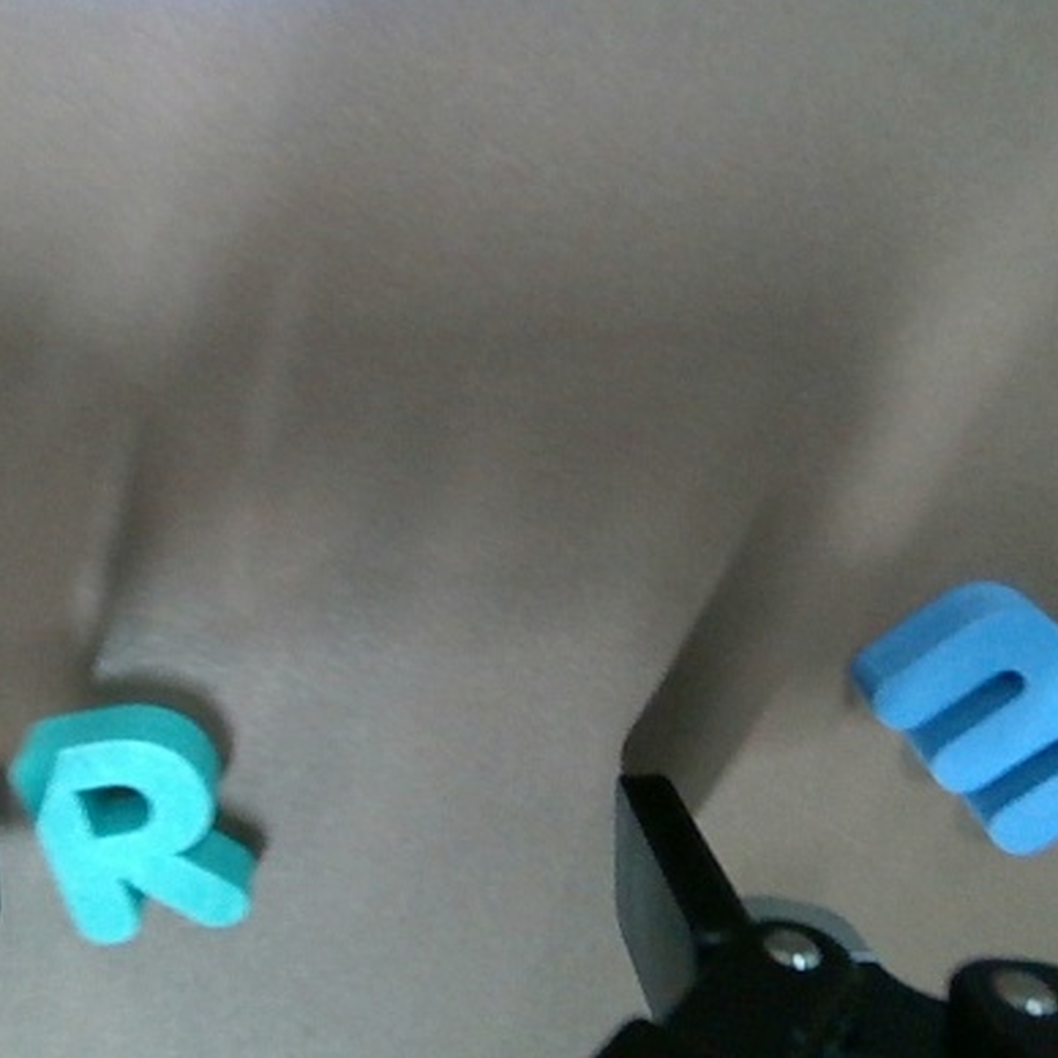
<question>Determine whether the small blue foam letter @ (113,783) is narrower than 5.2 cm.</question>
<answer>Yes</answer>
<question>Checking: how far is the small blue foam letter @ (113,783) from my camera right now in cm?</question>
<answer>14.2</answer>
